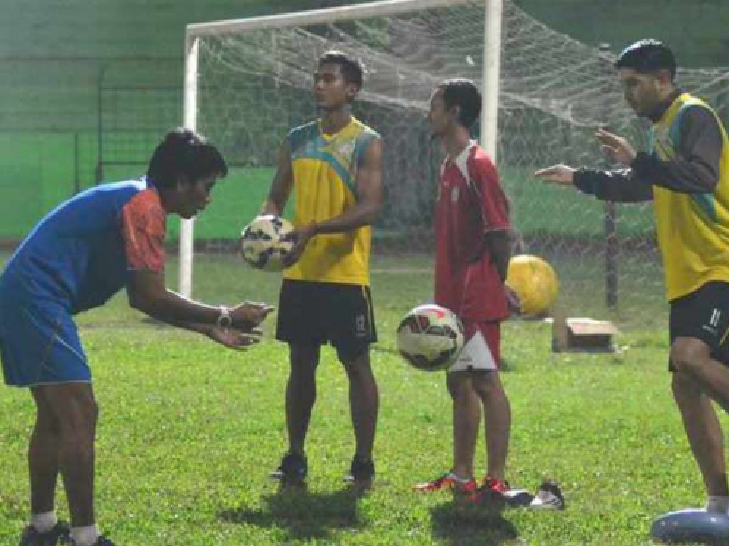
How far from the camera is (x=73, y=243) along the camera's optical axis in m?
13.8

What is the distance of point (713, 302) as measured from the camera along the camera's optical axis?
14688 millimetres

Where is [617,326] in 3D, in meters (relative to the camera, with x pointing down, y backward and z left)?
(0.51, -35.69, -2.42)

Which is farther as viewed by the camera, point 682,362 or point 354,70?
point 354,70

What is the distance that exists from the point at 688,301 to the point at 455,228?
2.42 meters

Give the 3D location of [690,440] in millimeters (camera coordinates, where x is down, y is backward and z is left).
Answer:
(666, -14853, -1297)

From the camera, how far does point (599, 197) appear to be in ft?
51.5

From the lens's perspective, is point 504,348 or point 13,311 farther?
point 504,348

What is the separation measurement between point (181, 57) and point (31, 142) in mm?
4036

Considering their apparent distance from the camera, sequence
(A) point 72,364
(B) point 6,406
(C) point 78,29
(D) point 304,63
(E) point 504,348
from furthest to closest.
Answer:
(C) point 78,29
(D) point 304,63
(E) point 504,348
(B) point 6,406
(A) point 72,364

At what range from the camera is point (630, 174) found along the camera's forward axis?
15238 millimetres

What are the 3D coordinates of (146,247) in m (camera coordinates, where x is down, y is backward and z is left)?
(-0.09, -13.67, 0.80)

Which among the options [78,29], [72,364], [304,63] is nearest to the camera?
[72,364]

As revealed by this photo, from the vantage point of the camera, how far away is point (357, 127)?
57.5 ft

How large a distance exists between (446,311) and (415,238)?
140 feet

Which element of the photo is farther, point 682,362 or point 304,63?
point 304,63

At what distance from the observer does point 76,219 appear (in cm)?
1381

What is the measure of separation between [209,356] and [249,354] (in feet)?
1.69

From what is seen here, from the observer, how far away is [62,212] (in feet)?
45.5

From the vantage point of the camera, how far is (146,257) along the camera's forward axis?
44.8 feet

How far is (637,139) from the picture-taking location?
45370 millimetres

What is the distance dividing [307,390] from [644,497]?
183cm

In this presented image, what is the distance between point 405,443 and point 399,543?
5603 millimetres
